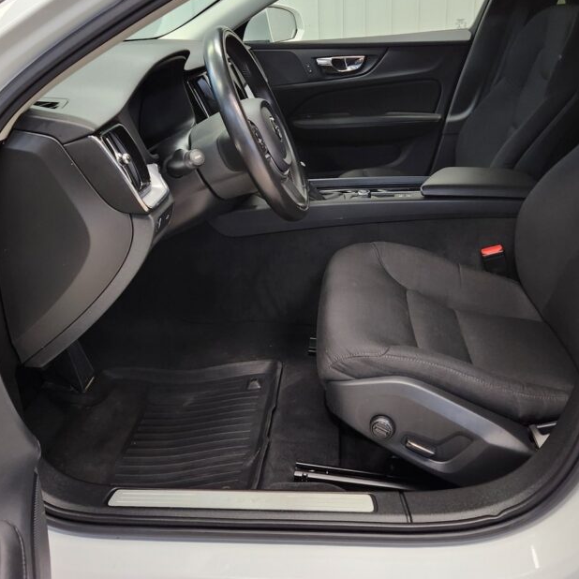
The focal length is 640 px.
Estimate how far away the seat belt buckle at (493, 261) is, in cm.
147.1
